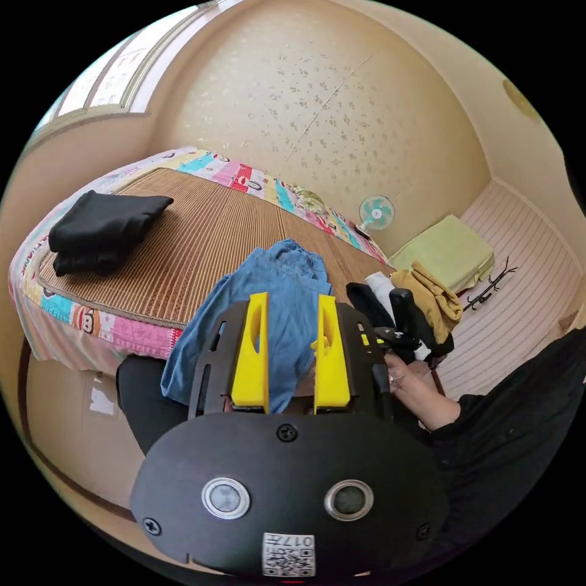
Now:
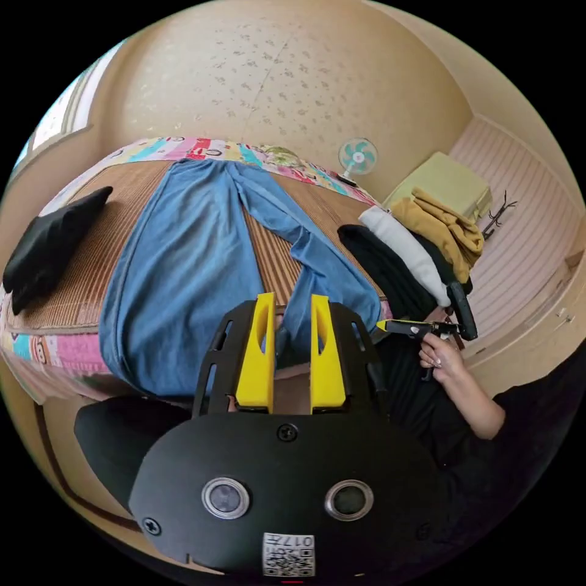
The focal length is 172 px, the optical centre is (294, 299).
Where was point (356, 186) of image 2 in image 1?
[370, 239]
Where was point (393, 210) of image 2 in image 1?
[392, 278]
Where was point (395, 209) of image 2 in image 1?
[394, 277]
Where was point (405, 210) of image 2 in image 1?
[402, 279]
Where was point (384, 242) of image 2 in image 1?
[381, 303]
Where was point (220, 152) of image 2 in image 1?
[259, 186]
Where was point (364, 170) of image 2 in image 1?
[379, 226]
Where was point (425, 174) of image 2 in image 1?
[434, 236]
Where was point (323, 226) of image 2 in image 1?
[335, 279]
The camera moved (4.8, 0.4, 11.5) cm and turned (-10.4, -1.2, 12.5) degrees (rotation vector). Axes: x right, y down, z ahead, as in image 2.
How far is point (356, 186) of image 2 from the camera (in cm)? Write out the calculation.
In image 1: (370, 239)
Lens distortion: too large to triangulate
Depth ≈ 138.6 cm
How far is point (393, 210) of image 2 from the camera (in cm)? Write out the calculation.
In image 1: (392, 278)
Lens distortion: too large to triangulate
Depth ≈ 43.0 cm
